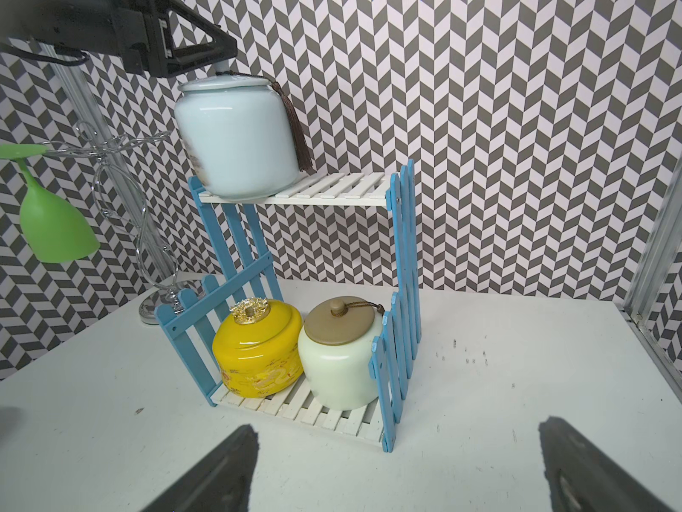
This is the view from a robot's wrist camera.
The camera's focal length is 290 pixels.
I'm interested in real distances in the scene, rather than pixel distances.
point-to-point distance the point at 429,254–the point at 376,76 - 33.3 cm
spatial distance the point at 639,443 to the point at 40,397 - 87.7 cm
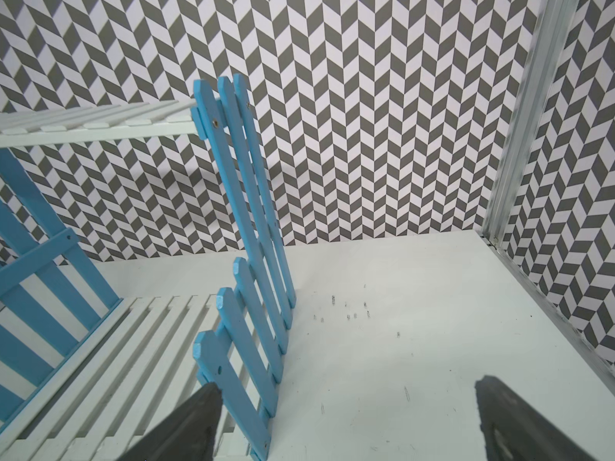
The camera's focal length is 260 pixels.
point-to-point distance the point at 422,309–the point at 475,222 - 27.6 cm
spatial distance the point at 363,441 to the point at 205,379 - 18.4 cm
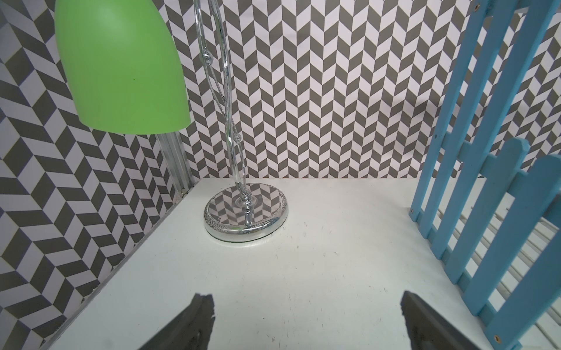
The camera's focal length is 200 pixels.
point-to-point distance the point at 93,146–the point at 181,98 - 23.5 cm
spatial distance the point at 136,330 to the point at 427,317 - 27.5 cm
